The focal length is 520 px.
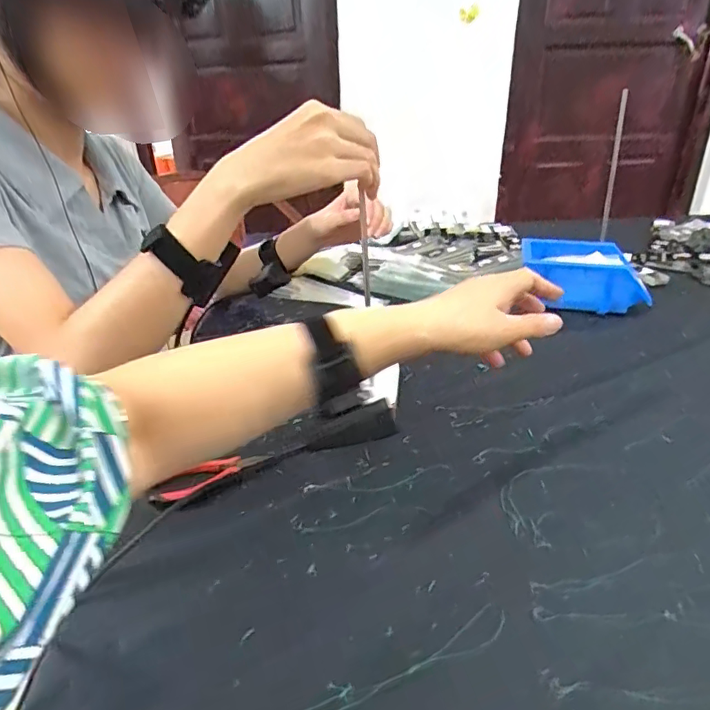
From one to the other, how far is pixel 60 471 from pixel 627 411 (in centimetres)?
55.0

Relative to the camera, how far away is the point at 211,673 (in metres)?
0.332

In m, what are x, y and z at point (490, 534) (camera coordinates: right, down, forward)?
(0.110, 0.145, 0.418)

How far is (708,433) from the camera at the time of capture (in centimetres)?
53.7

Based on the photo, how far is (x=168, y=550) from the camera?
1.347ft

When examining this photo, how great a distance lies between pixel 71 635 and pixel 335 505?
211mm

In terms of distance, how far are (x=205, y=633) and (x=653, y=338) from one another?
0.670m

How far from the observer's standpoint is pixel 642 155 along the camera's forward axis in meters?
2.256

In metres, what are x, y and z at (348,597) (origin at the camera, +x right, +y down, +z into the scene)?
(-0.005, 0.178, 0.377)

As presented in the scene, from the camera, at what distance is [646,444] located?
519 millimetres

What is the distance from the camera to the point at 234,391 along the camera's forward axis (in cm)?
33.9

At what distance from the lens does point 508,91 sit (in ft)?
6.589

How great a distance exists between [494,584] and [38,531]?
0.303 metres

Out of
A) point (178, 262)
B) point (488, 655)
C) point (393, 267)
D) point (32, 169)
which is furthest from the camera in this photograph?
point (393, 267)

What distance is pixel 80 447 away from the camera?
0.248m

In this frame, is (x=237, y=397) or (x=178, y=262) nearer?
(x=237, y=397)

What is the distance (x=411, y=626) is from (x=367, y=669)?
0.138 ft

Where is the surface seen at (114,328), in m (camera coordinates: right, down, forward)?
(-0.213, -0.023, 0.457)

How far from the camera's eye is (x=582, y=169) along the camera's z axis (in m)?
2.158

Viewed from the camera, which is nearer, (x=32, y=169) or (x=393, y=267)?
(x=32, y=169)

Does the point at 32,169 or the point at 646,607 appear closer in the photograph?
the point at 646,607

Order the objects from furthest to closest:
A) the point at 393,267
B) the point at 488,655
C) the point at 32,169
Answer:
the point at 393,267, the point at 32,169, the point at 488,655

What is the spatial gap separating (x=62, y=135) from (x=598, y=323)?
0.755m
